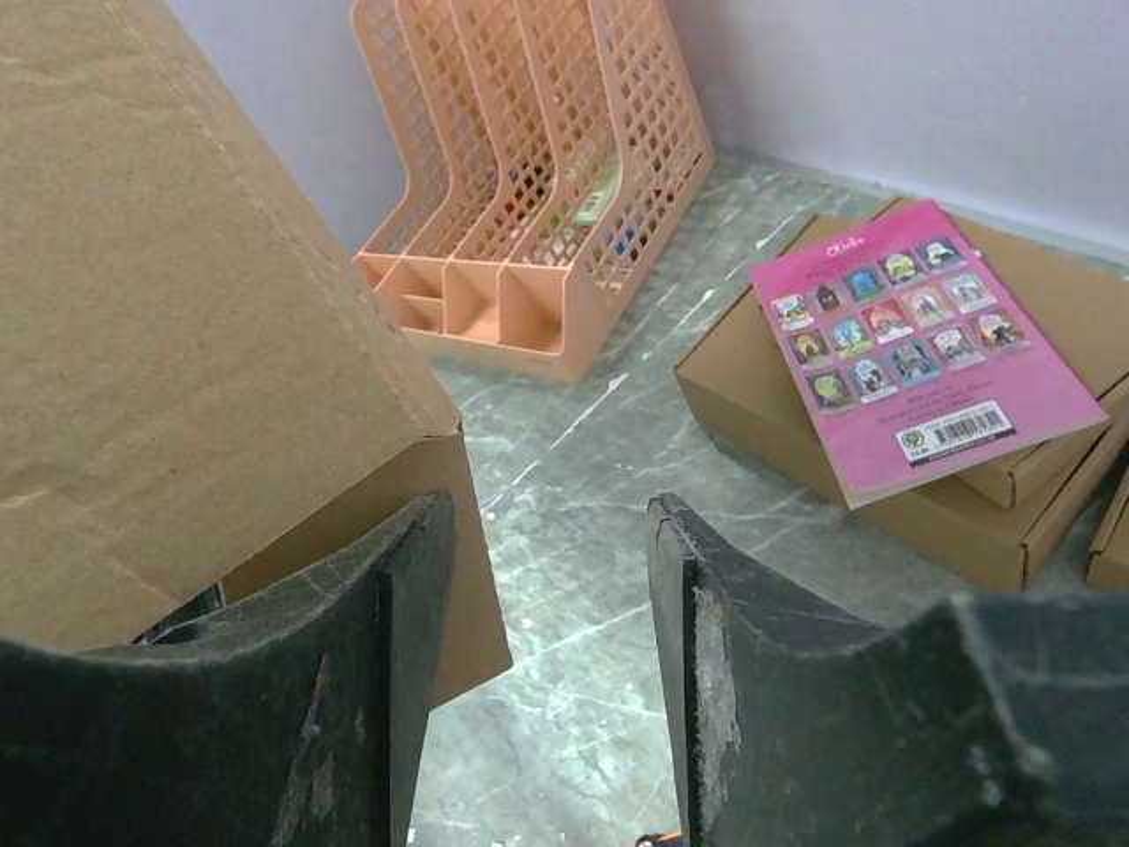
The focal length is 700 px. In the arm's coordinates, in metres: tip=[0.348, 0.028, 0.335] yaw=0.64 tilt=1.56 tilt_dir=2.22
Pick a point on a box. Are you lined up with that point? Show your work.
Box: at (217, 410)
Going straight down, the gripper lands at: (819, 788)
Gap right in the picture ≈ -0.035 m
Gap up in the picture ≈ -0.007 m (as if seen from straight overhead; perspective puts the point's pixel above the landing spot)
Picture right, in the arm's axes = (cos(yaw), sin(yaw)) = (cos(0.64), sin(0.64)) = (0.802, 0.597)
Picture up, in the arm's axes = (-sin(yaw), cos(yaw)) = (-0.597, 0.802)
Move = gap right × picture right + gap up × picture up = -0.035 × (0.802, 0.597) + (-0.007) × (-0.597, 0.802) = (-0.024, -0.027) m
New position = tip + move = (0.348, 0.028) + (-0.024, -0.027) = (0.324, 0.001) m
Distance to move = √((-0.024)² + (-0.027)²) = 0.036 m
Lined up (within 0.02 m)? 0.036 ≥ 0.02, so no
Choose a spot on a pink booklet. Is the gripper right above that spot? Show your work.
Pink booklet: at (927, 378)
Going straight down, the gripper lands at: (819, 788)
Gap right in the picture ≈ 0.114 m
Gap up in the picture ≈ 0.181 m
Picture right, in the arm's axes = (cos(yaw), sin(yaw)) = (cos(0.64), sin(0.64)) = (0.802, 0.597)
Picture up, in the arm's axes = (-sin(yaw), cos(yaw)) = (-0.597, 0.802)
Move = gap right × picture right + gap up × picture up = 0.114 × (0.802, 0.597) + 0.181 × (-0.597, 0.802) = (-0.017, 0.213) m
New position = tip + move = (0.348, 0.028) + (-0.017, 0.213) = (0.331, 0.241) m
Distance to move = √((-0.017)² + 0.213²) = 0.214 m
Lined up (within 0.02 m)? 0.214 ≥ 0.02, so no
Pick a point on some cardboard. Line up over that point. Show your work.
Cardboard: at (1076, 300)
Going straight down, the gripper lands at: (819, 788)
Gap right in the picture ≈ 0.201 m
Gap up in the picture ≈ 0.213 m
Picture right, in the arm's axes = (cos(yaw), sin(yaw)) = (cos(0.64), sin(0.64)) = (0.802, 0.597)
Picture up, in the arm's axes = (-sin(yaw), cos(yaw)) = (-0.597, 0.802)
Move = gap right × picture right + gap up × picture up = 0.201 × (0.802, 0.597) + 0.213 × (-0.597, 0.802) = (0.034, 0.291) m
New position = tip + move = (0.348, 0.028) + (0.034, 0.291) = (0.382, 0.319) m
Distance to move = √(0.034² + 0.291²) = 0.293 m
Already lined up (within 0.02 m)? 0.293 ≥ 0.02, so no
